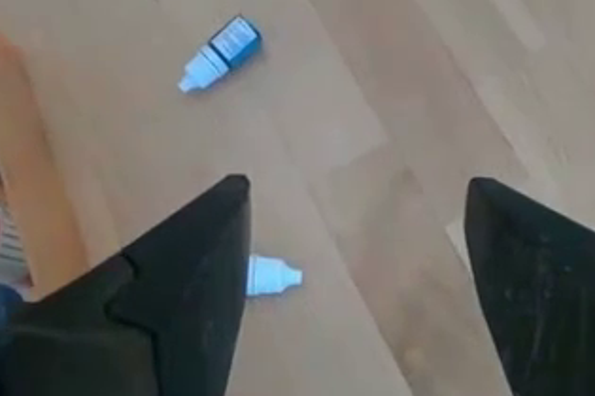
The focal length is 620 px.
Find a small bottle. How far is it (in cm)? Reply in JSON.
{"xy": [233, 46], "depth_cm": 30.6}
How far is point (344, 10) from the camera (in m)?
0.323
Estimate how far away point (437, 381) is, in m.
0.260
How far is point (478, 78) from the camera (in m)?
0.302
